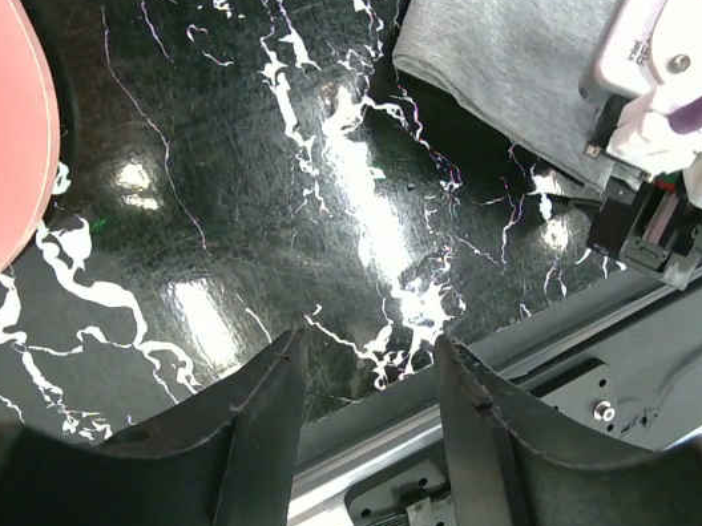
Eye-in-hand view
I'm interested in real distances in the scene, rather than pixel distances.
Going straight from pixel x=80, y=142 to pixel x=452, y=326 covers 21.4 cm.
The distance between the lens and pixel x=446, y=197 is 28.7 cm.
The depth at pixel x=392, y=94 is 26.6 cm.
